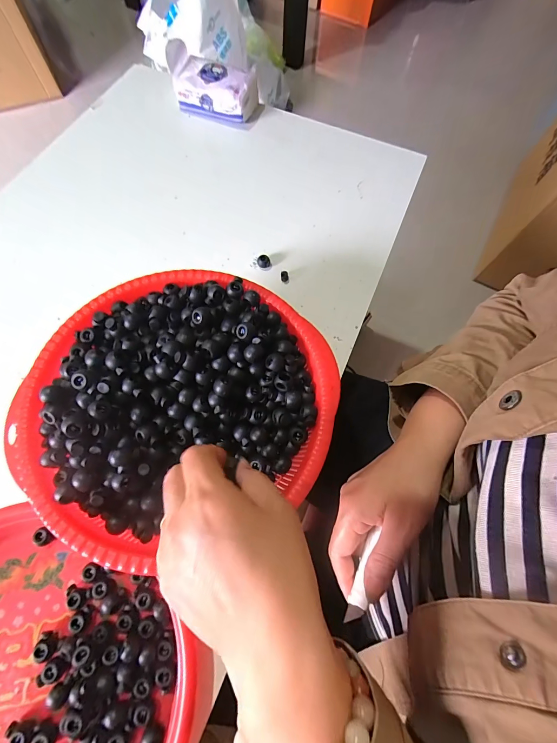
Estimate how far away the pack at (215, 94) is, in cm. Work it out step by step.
Opposite edges: (172, 82), (258, 99)
Physical span ≈ 13.4 cm
Span in the image = √((258 - 172)² + (99 - 82)²) = 88 px
Focal length ≈ 320 px
Depth = focal length × physical span / span in the image = 320 × 13.4 / 88 = 48.7 cm
